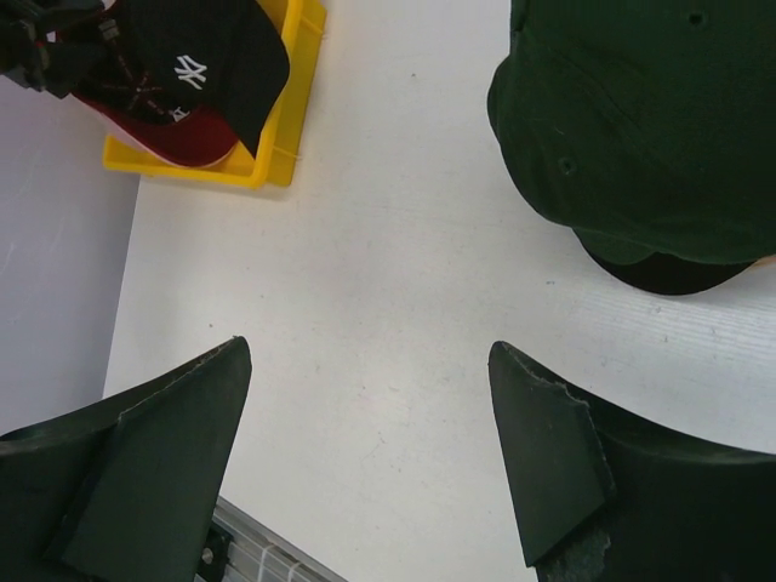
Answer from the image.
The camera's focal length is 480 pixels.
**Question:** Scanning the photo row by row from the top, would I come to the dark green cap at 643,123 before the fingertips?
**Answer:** yes

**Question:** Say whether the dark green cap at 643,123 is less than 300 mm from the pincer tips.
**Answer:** yes

